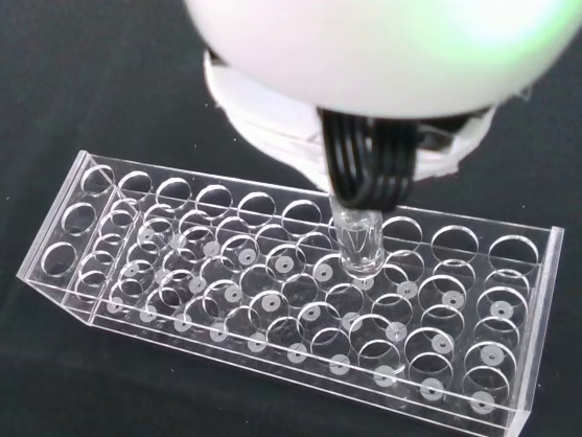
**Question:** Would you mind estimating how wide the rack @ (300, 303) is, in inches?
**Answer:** 4.0 in

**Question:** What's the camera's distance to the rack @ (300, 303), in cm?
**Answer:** 33.2 cm

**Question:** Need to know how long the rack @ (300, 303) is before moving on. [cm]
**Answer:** 23.8 cm

